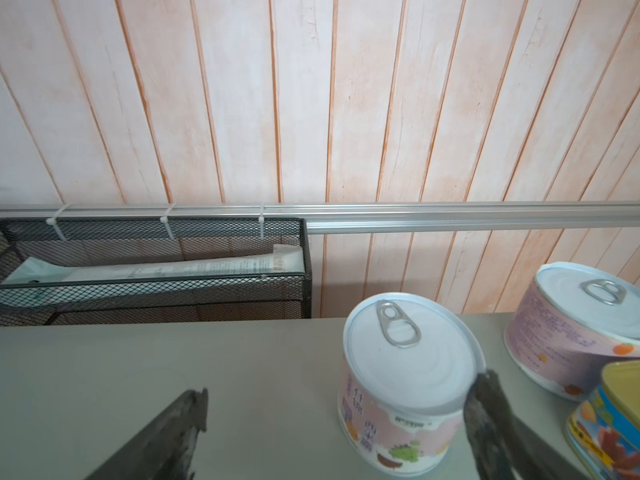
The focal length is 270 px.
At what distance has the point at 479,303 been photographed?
1.706 ft

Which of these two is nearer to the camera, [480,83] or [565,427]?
[565,427]

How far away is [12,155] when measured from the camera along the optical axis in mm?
310

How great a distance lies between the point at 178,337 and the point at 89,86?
0.26 metres

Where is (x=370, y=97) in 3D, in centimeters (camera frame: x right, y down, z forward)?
(6.2, -16.1, 32.8)

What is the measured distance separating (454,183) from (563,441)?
1.013 feet

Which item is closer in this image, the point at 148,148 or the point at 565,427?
the point at 565,427

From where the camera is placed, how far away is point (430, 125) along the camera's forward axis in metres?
0.35

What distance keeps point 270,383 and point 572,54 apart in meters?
0.48

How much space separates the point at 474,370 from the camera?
0.442 feet

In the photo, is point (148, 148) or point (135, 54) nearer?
point (135, 54)

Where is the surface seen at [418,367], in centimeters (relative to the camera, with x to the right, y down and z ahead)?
(5.1, 6.1, 13.4)

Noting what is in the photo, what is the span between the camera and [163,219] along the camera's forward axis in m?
0.31

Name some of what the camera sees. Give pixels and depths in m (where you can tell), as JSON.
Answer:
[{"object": "pink-labelled can", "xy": [404, 386], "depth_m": 0.125}, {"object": "black mesh basket", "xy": [142, 257]}]

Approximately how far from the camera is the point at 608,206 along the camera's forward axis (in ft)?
1.32

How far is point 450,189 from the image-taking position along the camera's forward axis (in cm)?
39.7

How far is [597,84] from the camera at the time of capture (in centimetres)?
34.3

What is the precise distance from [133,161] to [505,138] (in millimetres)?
483
